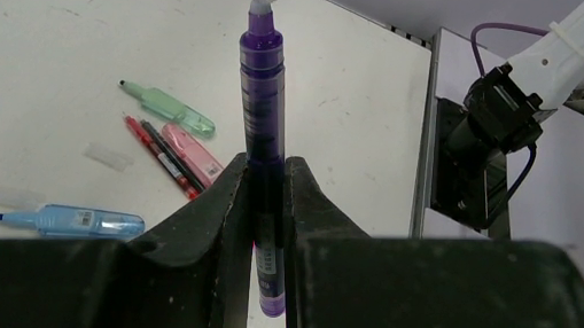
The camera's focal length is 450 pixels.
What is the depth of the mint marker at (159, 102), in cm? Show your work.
Real size ≈ 11.9 cm
Edge pixels: (120, 81), (214, 133)
Size in pixels = √((214 − 120)² + (133 − 81)²) = 107 px
Distance from the camera = focal length × real size / size in pixels = 450 × 11.9 / 107 = 50.0 cm
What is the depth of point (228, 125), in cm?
51.4
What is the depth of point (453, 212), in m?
0.532
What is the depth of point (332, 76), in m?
0.627
